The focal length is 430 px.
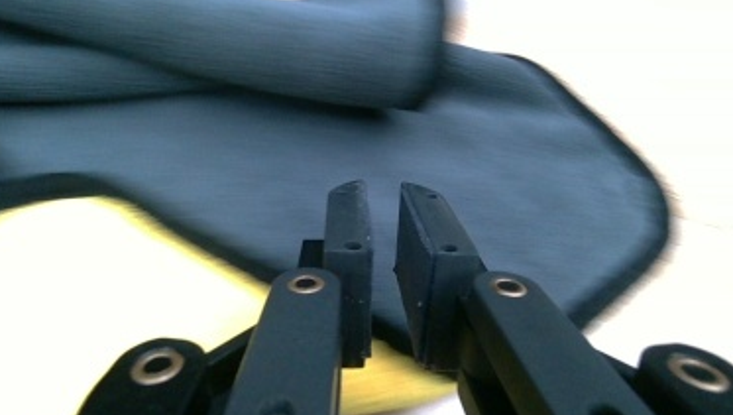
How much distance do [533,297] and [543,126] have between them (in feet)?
0.54

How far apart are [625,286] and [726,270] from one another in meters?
0.06

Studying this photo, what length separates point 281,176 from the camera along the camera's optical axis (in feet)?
0.52

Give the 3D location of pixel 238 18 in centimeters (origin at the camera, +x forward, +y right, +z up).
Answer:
(15.2, -4.7, 6.9)

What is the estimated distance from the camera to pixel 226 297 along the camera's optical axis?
12.7 centimetres

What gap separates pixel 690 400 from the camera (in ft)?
0.17

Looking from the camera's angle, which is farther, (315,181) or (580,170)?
(580,170)

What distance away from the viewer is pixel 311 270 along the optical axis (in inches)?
2.82

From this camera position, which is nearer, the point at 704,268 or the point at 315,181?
the point at 315,181

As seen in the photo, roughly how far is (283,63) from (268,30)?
1.3 cm

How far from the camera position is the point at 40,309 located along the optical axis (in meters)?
0.12

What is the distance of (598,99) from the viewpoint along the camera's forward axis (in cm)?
23.6

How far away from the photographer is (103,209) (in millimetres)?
132

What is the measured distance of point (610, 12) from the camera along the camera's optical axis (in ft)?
0.96

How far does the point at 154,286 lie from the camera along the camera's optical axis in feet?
0.44

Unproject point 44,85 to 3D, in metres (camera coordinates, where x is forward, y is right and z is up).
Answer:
(0.158, -0.125, 0.047)

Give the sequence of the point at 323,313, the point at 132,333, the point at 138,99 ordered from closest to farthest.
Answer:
the point at 323,313 → the point at 132,333 → the point at 138,99

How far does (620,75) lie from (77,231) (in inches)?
11.08

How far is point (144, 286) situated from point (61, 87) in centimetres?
9.1

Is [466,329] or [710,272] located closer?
[466,329]

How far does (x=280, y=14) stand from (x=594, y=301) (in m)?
0.16

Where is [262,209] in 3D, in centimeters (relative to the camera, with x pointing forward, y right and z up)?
(14.5, -3.6, -0.1)

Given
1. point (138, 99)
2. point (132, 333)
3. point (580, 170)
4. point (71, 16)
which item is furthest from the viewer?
point (580, 170)
